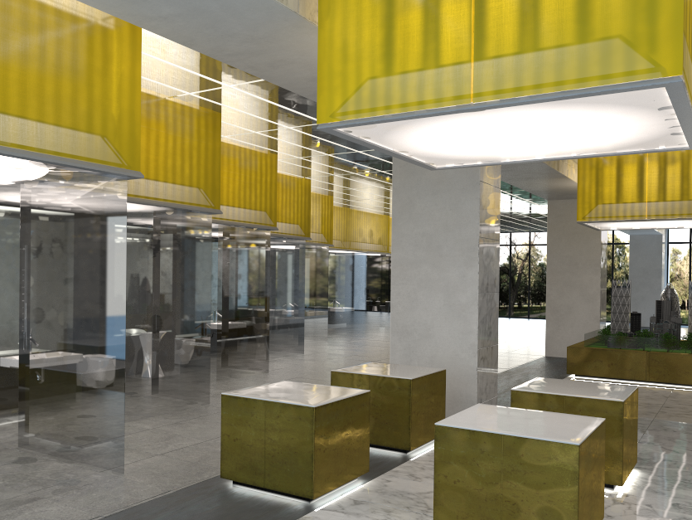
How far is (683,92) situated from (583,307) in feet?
67.4

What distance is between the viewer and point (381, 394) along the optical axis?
10.9 meters

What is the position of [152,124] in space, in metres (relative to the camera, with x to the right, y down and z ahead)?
(-3.40, -2.44, 12.32)

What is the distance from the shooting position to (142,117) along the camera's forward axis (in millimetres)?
12076

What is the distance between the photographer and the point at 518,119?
746 centimetres

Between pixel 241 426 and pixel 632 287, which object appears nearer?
pixel 241 426

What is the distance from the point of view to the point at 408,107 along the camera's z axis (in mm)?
7057

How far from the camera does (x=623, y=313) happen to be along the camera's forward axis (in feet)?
74.1

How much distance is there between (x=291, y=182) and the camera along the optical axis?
76.1 ft

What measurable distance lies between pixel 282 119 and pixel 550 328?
15.1 m

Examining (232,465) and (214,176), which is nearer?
(232,465)

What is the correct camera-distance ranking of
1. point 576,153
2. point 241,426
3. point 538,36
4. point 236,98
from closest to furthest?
point 538,36
point 241,426
point 576,153
point 236,98

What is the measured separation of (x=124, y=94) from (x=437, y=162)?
13.9ft

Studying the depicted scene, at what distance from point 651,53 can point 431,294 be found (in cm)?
801

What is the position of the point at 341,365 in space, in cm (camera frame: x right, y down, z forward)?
(-20, 312, 2148)

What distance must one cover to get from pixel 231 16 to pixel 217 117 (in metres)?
6.75

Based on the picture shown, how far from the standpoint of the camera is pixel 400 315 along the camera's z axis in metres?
14.1

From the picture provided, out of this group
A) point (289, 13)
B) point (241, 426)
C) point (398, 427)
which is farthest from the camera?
point (398, 427)

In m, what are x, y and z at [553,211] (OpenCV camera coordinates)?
(6.84, -1.62, 26.70)

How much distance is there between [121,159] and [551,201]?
20.6 meters

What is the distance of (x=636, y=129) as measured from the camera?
26.7 feet

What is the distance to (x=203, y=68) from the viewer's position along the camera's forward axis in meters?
11.1

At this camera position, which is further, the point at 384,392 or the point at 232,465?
the point at 384,392
